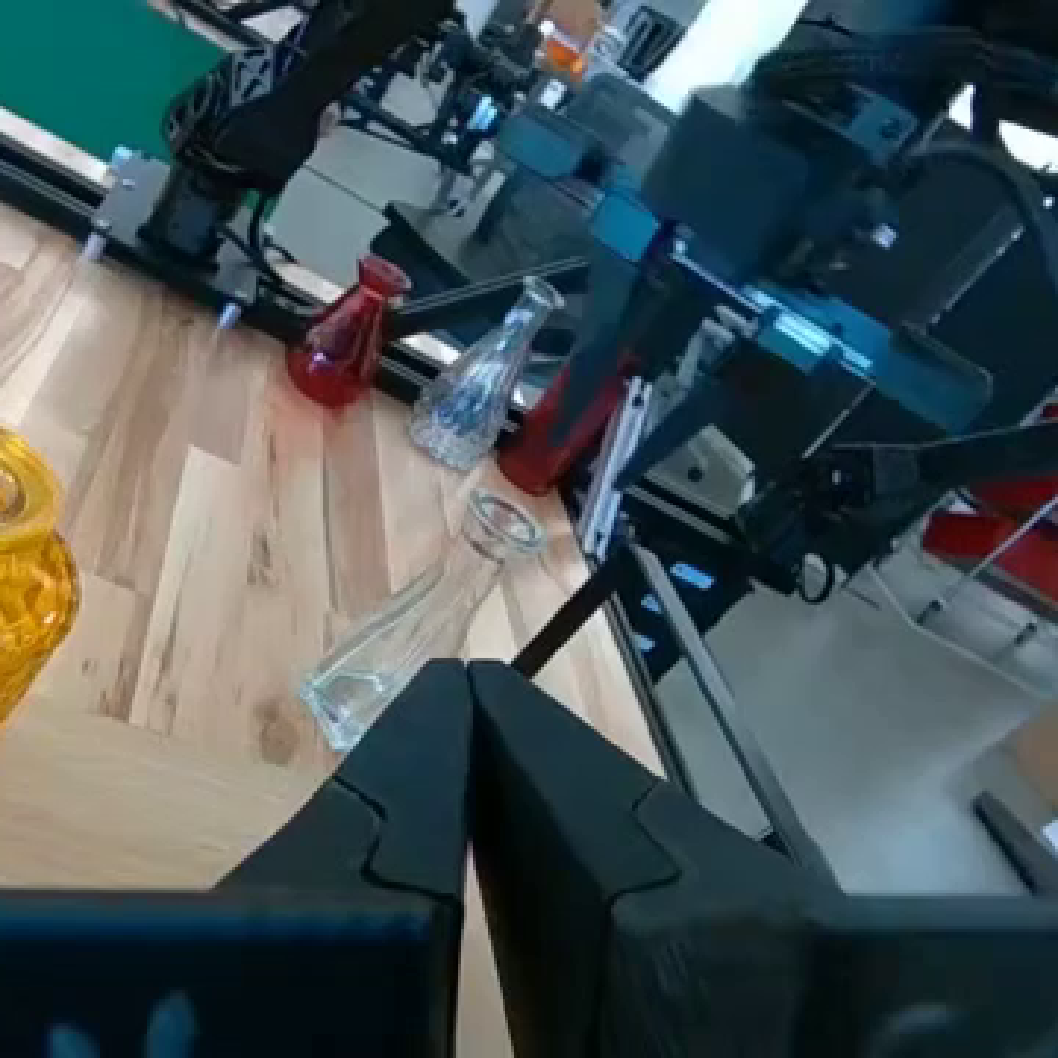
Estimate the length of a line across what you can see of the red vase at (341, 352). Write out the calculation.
Physical size ≈ 10.9 cm
Edges: (307, 395), (404, 274)
Size in the image = √((404 - 307)² + (395 - 274)²) = 155 px
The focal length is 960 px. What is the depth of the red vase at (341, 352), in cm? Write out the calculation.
Depth = focal length · physical size / size in the image = 960 · 10.9 / 155 = 67.5 cm
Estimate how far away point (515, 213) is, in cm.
260.6
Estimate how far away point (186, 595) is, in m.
0.454
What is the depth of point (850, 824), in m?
2.483
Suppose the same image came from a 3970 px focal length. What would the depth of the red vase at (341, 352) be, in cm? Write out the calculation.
Depth = focal length · physical size / size in the image = 3970 · 10.9 / 155 = 279.2 cm
